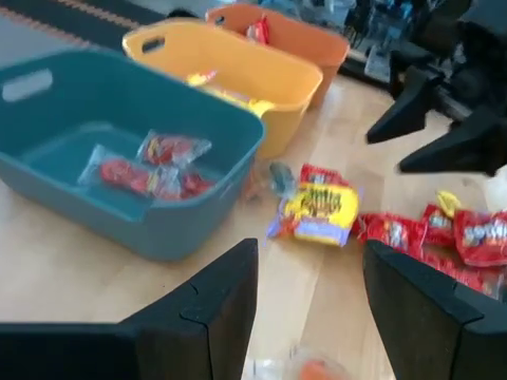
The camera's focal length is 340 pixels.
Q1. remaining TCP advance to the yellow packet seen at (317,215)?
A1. Around 19.1 cm.

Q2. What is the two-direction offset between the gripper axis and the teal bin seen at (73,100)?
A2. Left by 21.6 cm; up by 2.8 cm.

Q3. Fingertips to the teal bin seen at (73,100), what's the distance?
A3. Around 32.5 cm.

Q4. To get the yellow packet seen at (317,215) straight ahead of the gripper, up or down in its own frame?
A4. Down.

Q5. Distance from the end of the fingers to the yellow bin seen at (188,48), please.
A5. Around 41.8 cm.

